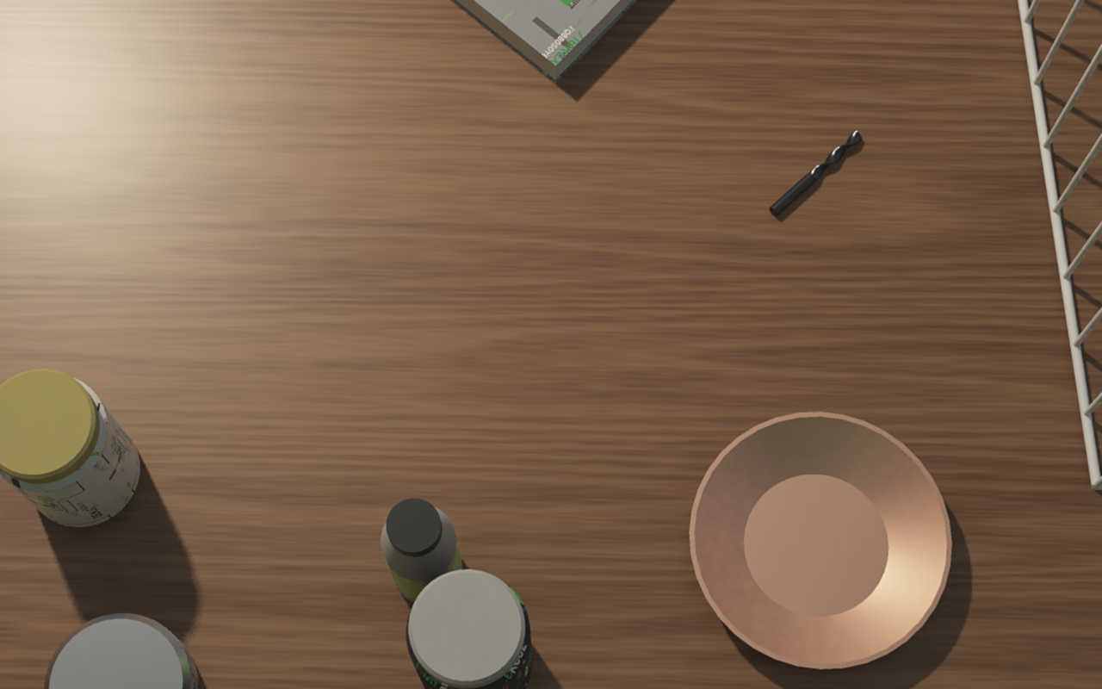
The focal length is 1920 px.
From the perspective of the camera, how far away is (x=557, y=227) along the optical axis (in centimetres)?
123.4

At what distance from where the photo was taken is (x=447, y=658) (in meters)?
1.02

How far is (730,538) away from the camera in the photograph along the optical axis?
1.16 meters

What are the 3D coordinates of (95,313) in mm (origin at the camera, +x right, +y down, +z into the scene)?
(-288, -20, 1216)

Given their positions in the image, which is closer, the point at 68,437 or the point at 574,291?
the point at 68,437

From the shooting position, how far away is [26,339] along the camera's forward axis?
121.1 centimetres

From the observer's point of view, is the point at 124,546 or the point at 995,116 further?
the point at 995,116

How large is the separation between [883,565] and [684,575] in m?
0.12

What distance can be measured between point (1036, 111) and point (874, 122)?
0.10 m

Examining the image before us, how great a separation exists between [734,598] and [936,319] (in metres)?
0.23

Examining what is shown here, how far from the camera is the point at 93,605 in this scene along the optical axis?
1158mm

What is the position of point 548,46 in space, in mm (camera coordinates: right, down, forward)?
(-1, -193, 1245)

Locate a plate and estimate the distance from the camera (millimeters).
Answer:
(820, 540), 1165 millimeters

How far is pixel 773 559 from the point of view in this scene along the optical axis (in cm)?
116.2

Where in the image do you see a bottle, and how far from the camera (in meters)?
(418, 546), 1.043 meters

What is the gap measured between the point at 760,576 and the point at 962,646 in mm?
126

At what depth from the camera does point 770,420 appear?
1169mm

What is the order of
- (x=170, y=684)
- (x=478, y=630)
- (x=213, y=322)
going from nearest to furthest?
1. (x=478, y=630)
2. (x=170, y=684)
3. (x=213, y=322)

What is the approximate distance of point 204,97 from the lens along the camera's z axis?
4.143 feet
